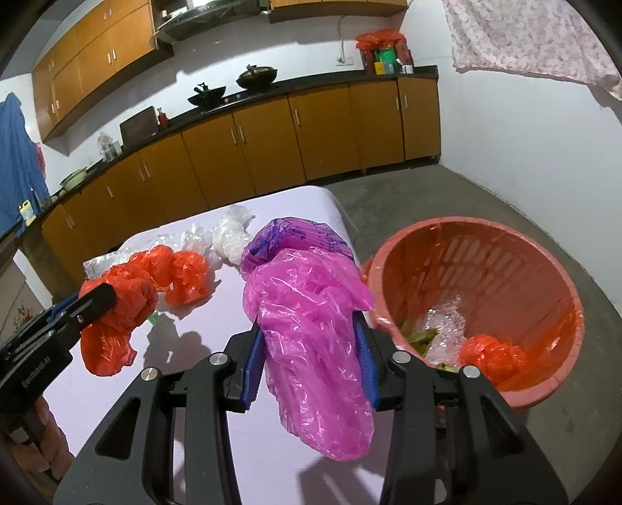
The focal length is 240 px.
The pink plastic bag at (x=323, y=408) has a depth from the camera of 0.080 m.
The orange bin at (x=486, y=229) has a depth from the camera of 0.284 m.
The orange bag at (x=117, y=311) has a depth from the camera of 0.127 m.
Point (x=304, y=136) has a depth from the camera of 1.474 m.
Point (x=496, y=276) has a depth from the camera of 0.294 m.
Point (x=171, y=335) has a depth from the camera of 0.237 m.
